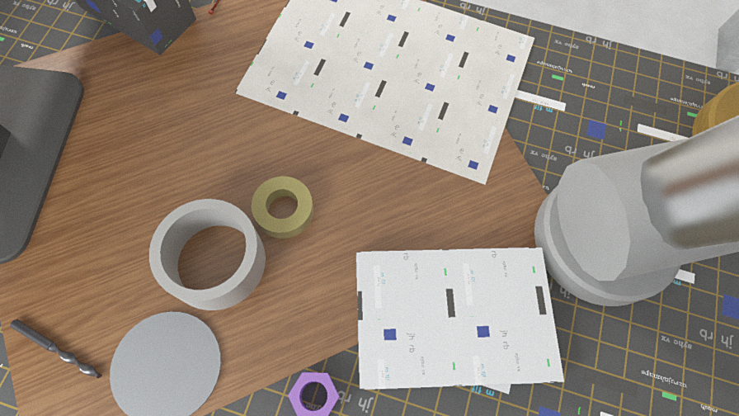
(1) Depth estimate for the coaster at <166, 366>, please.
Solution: roughly 17.7 inches
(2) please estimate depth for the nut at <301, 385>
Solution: roughly 17.1 inches
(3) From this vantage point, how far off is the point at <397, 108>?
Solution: roughly 22.0 inches
